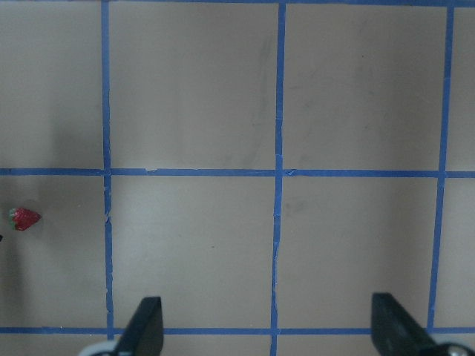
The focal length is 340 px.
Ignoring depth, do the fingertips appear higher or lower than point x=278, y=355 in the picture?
Higher.

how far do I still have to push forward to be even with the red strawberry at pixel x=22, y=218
30.1 cm.

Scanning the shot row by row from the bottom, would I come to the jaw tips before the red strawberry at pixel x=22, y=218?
Yes.

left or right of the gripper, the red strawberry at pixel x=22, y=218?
Left.

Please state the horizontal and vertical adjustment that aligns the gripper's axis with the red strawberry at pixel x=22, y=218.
Left by 30.8 cm; down by 2.7 cm.

